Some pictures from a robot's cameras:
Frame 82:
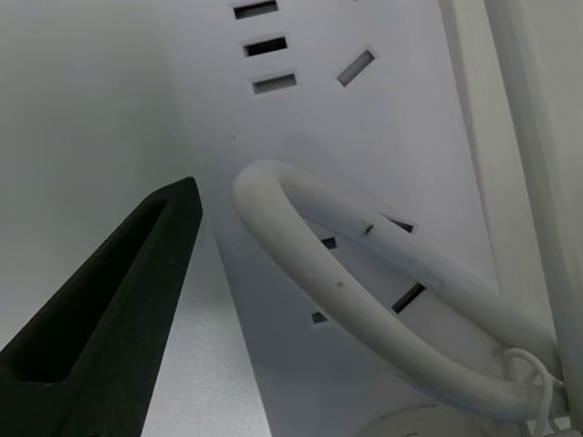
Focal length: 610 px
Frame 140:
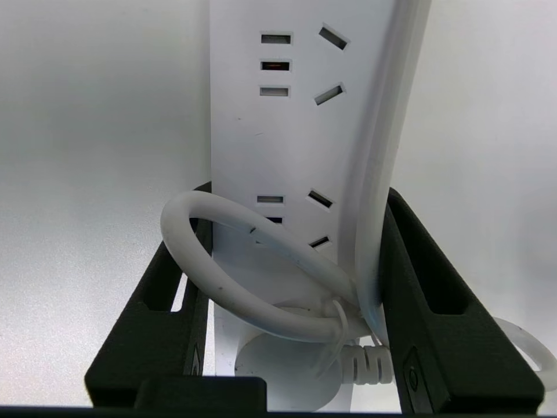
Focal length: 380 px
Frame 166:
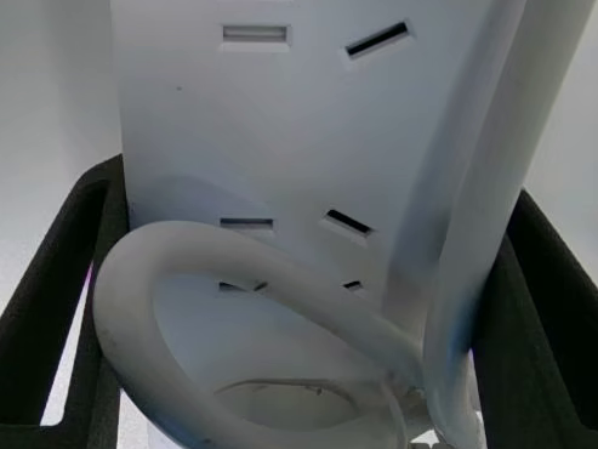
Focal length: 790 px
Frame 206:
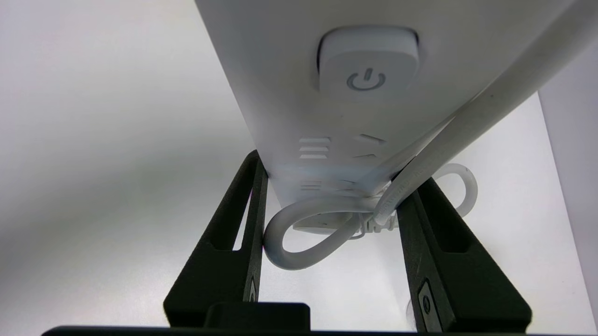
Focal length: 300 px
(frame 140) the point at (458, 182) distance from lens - 17.3cm
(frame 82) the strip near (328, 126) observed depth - 11.3cm
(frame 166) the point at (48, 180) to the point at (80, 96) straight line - 2.3cm
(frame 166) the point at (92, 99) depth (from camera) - 19.5cm
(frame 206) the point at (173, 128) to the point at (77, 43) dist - 9.6cm
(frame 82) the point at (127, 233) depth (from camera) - 10.3cm
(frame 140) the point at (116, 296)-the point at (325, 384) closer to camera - The point at (325, 384)
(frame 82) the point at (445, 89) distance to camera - 11.0cm
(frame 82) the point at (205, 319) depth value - 14.5cm
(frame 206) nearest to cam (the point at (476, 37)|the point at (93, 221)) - The point at (476, 37)
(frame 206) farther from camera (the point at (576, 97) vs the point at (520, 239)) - The point at (520, 239)
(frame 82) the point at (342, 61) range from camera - 11.1cm
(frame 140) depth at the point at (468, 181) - 17.4cm
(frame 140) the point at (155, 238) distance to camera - 15.3cm
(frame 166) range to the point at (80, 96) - 19.4cm
